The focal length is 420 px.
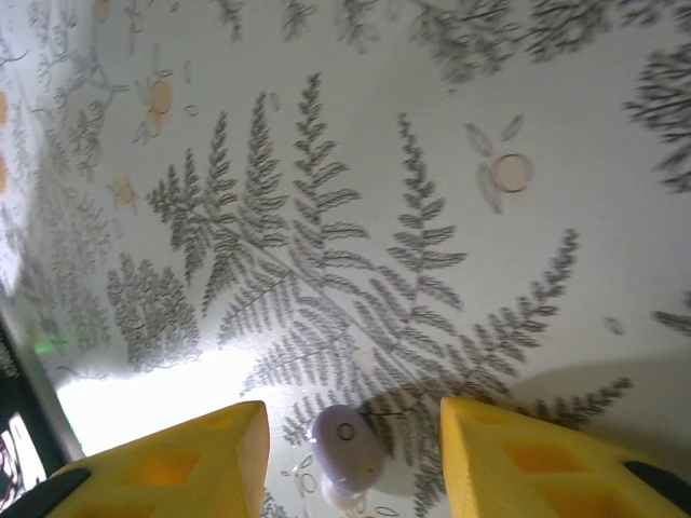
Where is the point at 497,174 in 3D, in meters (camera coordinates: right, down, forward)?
(0.030, -0.017, 0.084)

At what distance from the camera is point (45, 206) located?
0.222m

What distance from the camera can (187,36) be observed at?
0.136 m

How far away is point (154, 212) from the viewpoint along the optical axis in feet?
0.522

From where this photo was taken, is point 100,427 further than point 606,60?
Yes

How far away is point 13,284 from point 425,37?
29.9cm

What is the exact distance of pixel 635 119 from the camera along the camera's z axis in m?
0.070

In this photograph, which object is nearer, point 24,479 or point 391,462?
point 391,462

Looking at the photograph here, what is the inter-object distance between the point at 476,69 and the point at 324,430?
0.290 feet

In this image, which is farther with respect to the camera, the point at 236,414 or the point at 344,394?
the point at 344,394

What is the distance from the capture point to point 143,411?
18.3 centimetres

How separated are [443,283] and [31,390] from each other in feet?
0.973

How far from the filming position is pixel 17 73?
22.3 cm

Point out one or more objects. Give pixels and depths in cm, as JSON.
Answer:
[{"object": "cloth", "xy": [432, 162], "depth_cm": 9.2}]

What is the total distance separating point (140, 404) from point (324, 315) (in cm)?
11.9

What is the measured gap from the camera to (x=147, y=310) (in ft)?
0.560

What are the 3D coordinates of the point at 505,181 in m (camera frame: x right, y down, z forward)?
(0.031, -0.015, 0.083)

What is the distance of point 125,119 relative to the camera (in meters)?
0.164
